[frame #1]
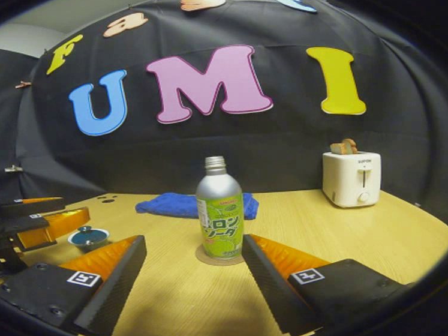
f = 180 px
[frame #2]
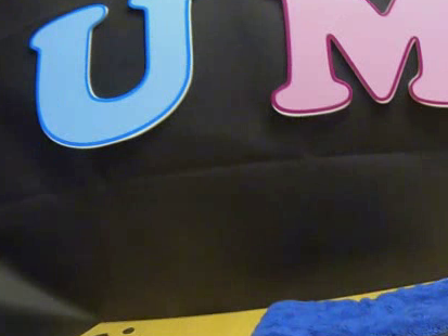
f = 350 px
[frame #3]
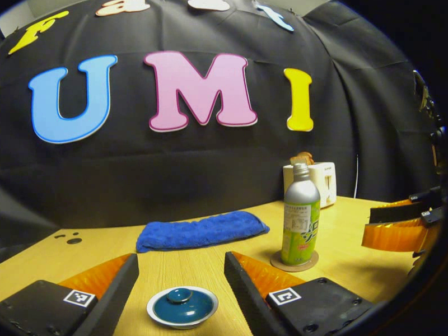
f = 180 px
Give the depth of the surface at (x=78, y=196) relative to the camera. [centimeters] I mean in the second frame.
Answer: 59.7
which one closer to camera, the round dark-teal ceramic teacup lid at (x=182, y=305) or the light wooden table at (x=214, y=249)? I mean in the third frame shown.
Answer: round dark-teal ceramic teacup lid
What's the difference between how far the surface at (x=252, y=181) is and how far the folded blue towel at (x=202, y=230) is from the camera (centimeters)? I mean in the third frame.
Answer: 25.7
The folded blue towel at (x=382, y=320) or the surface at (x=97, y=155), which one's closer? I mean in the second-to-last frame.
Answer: folded blue towel at (x=382, y=320)
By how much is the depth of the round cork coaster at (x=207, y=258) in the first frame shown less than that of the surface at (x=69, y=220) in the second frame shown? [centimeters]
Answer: 34.0
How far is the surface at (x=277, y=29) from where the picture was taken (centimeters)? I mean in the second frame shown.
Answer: 55.0
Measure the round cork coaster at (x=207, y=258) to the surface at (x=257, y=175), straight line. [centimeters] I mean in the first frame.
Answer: 39.0
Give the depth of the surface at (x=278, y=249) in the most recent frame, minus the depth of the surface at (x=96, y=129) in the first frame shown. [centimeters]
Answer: -21.5
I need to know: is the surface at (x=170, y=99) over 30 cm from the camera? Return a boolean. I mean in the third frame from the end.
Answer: True
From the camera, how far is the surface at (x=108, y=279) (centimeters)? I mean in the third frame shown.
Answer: 7.7
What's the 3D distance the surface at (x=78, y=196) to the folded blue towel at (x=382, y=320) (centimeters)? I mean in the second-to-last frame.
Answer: 53.9
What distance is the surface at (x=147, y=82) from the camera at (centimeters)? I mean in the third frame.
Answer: 49.3
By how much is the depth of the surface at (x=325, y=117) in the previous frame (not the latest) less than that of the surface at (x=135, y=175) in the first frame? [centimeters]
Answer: 9.6
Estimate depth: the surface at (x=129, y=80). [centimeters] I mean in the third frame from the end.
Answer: 50.0
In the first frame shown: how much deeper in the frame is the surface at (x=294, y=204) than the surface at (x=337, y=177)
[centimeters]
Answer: 8.1
